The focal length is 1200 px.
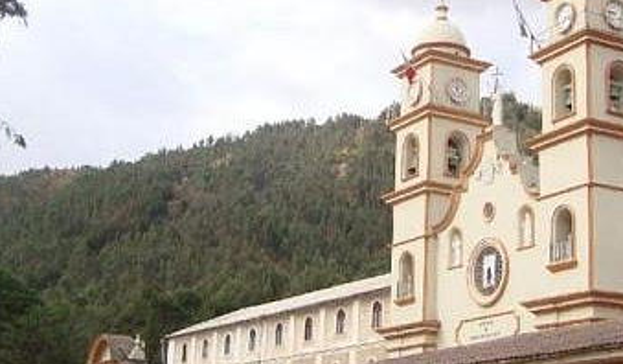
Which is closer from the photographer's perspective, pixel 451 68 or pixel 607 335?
pixel 607 335

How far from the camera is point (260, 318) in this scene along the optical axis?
74.4 meters

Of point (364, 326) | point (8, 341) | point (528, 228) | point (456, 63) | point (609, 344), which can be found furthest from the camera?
point (8, 341)

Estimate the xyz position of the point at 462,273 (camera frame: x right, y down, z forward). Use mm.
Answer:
(5731, 3466, 45224)

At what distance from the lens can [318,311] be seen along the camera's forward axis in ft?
223

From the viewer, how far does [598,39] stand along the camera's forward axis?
39733 millimetres

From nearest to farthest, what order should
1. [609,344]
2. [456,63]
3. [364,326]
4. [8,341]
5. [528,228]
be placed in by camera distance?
[609,344] < [528,228] < [456,63] < [364,326] < [8,341]

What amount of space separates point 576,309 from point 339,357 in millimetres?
28479

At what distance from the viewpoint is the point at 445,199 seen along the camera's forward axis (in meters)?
48.0

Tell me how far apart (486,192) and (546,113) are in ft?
15.7

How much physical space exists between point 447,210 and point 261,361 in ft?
97.0

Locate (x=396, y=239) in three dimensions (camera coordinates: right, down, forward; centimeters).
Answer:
(346, 237, 4888)

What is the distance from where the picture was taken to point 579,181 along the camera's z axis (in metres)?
38.7

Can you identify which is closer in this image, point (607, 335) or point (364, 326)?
point (607, 335)

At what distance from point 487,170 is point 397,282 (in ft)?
21.8

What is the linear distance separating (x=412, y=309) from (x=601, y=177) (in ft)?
37.5

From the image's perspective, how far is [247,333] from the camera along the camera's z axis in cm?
7620

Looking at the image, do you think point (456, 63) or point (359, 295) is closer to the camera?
point (456, 63)

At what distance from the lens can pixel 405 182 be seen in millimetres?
49551

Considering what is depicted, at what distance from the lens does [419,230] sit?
47.6 m

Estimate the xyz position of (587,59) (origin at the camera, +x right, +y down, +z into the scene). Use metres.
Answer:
(9.21, -4.10, 39.48)

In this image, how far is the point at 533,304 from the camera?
39.5m

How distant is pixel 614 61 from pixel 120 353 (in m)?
23.0
